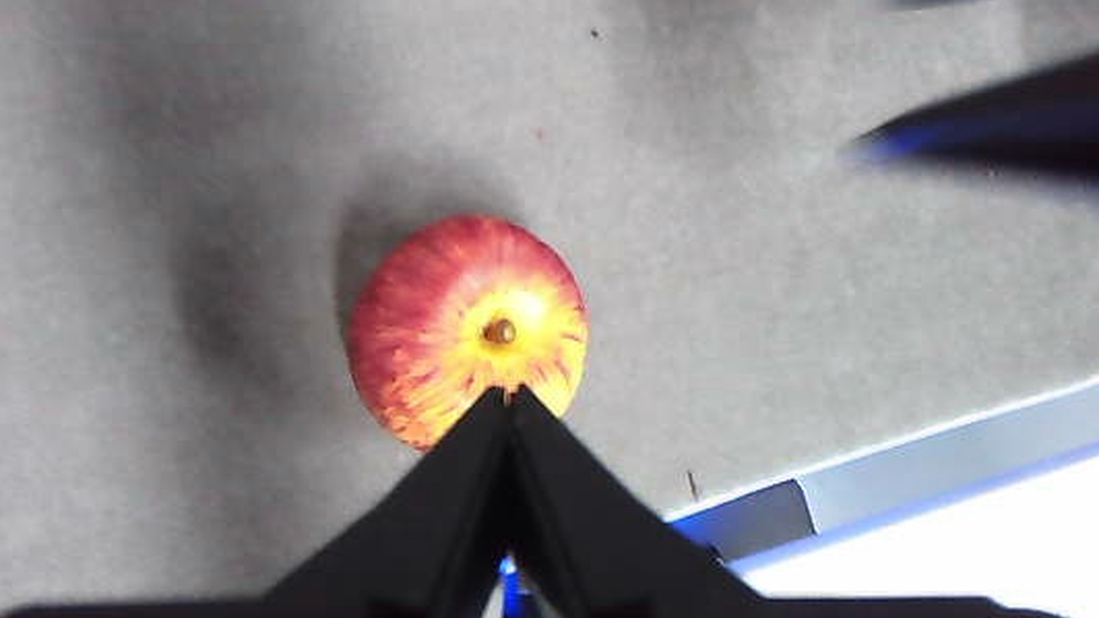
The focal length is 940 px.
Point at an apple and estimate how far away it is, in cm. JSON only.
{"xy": [472, 309], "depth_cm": 29.6}
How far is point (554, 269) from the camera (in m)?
0.311
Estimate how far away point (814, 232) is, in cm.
38.4
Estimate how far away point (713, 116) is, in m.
0.383
